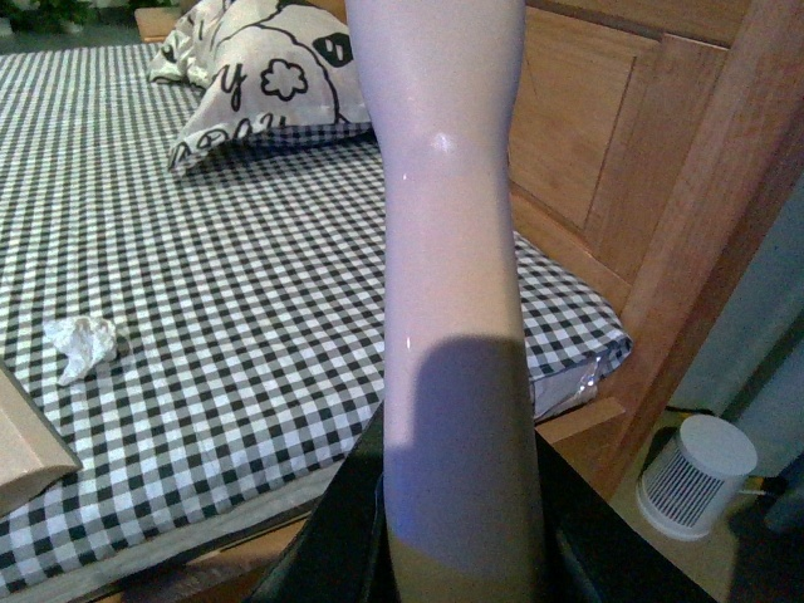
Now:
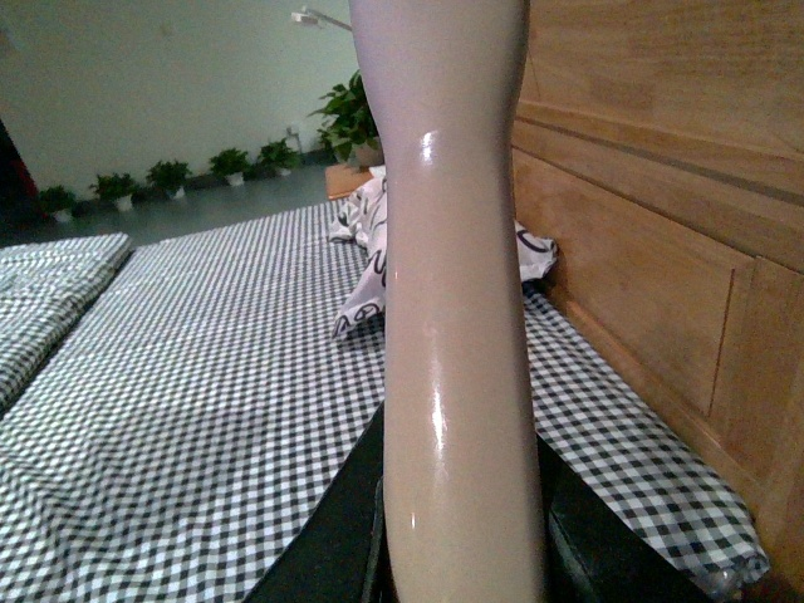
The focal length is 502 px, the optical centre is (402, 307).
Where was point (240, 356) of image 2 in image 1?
[35, 191]
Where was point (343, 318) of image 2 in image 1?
[182, 145]
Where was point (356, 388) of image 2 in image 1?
[204, 221]
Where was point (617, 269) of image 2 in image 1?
hidden
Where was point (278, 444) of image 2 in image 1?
[104, 279]
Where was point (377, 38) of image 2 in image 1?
moved
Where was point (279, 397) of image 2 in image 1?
[100, 232]
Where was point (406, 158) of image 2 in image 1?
moved
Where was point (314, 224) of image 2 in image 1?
[127, 63]
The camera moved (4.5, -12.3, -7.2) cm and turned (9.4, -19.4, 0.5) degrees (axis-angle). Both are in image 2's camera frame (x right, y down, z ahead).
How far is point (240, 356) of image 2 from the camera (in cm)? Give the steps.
Match in image 1: (35, 191)
Lens distortion: small
Without the rotation = (35, 191) rotated by (-9.4, 19.4, -0.5) degrees = (255, 289)
Parallax in y = 289 − 356 = -67 px
Pixels from centre = 289 − 307 = -18 px
Depth = (focal length × move down − pixels from centre × move ahead) ÷ parallax = (502 × (-12.3) − (-18) × (-7.2)) ÷ (-67) = (-6174.6 − 129.6) ÷ (-67) = -6304.2 ÷ (-67) = 94.1 cm
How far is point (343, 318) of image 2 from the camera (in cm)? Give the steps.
Match in image 1: (182, 145)
Lens distortion: small
Without the rotation = (182, 145) rotated by (-9.4, 19.4, -0.5) degrees = (368, 243)
Parallax in y = 243 − 318 = -75 px
Pixels from centre = 243 − 307 = -64 px
Depth = (focal length × move down − pixels from centre × move ahead) ÷ parallax = (502 × (-12.3) − (-64) × (-7.2)) ÷ (-75) = (-6174.6 − 460.8) ÷ (-75) = -6635.4 ÷ (-75) = 88.5 cm
